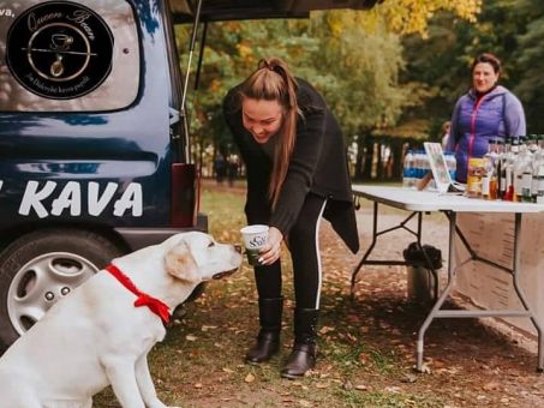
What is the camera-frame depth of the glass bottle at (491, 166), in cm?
444.9
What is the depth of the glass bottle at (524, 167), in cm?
418.0
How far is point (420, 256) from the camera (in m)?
5.734
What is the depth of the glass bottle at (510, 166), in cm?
430.1
